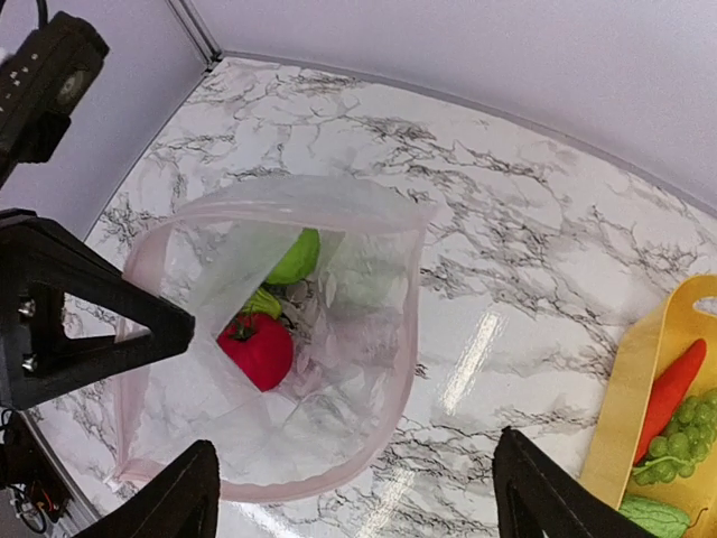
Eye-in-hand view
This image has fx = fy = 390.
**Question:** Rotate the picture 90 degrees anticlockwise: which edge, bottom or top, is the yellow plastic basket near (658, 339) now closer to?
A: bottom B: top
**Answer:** B

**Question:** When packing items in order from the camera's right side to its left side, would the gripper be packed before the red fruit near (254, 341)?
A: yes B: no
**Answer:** A

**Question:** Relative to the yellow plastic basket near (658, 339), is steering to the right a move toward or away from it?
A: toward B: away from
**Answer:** A

